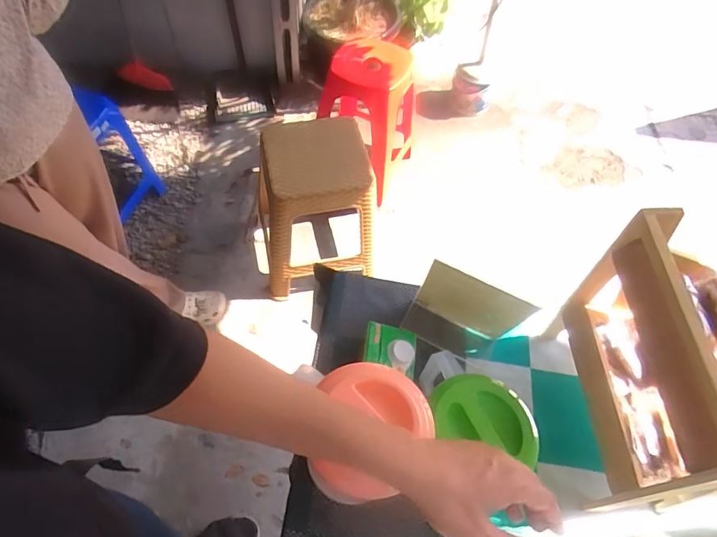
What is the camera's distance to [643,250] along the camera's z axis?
55.3 centimetres

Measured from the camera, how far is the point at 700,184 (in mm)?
1890

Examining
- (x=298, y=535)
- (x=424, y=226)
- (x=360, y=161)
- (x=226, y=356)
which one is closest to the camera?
(x=226, y=356)

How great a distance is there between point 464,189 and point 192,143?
1.07 meters

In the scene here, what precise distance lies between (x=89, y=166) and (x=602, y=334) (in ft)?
3.22

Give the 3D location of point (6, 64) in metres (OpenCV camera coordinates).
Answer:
(-0.545, -0.317, 0.699)

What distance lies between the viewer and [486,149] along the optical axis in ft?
6.11

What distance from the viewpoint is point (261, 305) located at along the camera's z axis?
152.1cm

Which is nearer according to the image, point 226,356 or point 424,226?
point 226,356

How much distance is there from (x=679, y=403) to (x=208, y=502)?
43.61 inches

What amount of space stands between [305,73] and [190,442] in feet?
4.92

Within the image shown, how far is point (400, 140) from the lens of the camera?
5.822ft

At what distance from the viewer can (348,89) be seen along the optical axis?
1.49m

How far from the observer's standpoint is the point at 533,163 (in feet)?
6.06

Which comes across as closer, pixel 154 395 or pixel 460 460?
pixel 154 395

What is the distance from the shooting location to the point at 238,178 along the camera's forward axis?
174.5cm

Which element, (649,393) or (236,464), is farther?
(236,464)

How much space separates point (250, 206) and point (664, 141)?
63.55 inches

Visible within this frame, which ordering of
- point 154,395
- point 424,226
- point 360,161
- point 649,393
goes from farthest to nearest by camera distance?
1. point 424,226
2. point 360,161
3. point 649,393
4. point 154,395

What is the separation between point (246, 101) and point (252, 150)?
0.26 meters

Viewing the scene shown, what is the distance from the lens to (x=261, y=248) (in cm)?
167.1

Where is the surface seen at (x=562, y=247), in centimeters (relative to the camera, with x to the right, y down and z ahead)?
(72.2, -7.7, 178.6)

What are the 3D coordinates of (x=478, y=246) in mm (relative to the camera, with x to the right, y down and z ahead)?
(428, -81, 1778)
